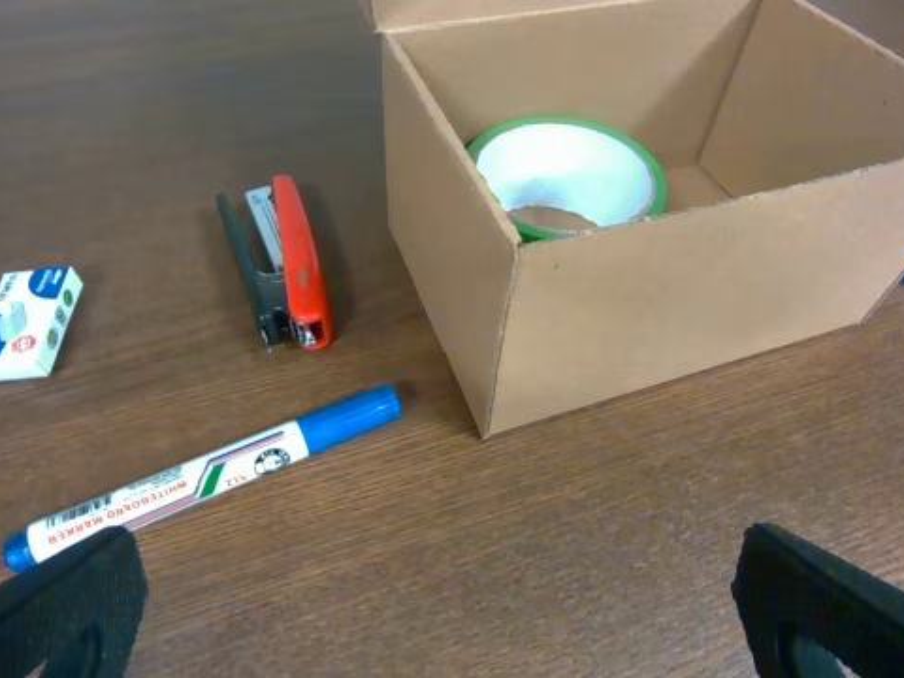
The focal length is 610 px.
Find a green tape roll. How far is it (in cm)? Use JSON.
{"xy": [562, 162], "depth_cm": 28.0}
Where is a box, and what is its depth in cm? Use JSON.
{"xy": [34, 302], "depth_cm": 25.7}
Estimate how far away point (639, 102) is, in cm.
31.1
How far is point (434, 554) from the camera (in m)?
0.213
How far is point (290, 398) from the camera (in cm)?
25.1
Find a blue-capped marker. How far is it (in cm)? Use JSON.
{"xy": [202, 479], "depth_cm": 21.3}
